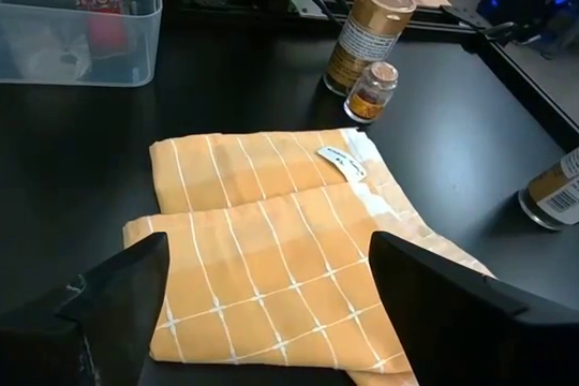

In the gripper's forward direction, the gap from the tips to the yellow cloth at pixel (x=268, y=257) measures 13.0 centimetres.
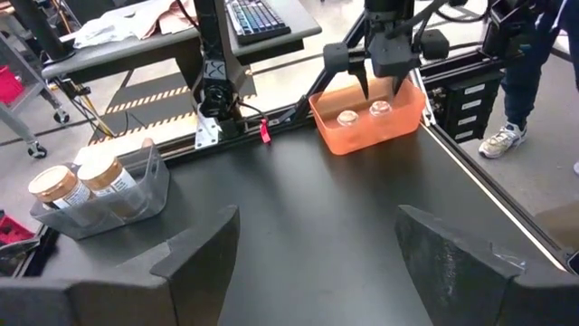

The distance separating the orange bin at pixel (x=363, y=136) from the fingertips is 42.6 centimetres.
